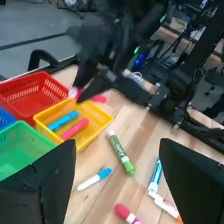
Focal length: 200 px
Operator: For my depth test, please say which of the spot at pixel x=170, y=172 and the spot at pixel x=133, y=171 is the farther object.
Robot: The spot at pixel x=133, y=171.
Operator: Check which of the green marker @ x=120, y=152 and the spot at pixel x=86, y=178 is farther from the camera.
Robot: The green marker @ x=120, y=152.
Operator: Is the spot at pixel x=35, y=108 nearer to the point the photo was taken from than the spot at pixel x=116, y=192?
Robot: No.
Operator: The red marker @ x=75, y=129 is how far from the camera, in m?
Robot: 0.463 m.
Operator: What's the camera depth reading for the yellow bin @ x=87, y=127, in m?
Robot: 0.506 m.
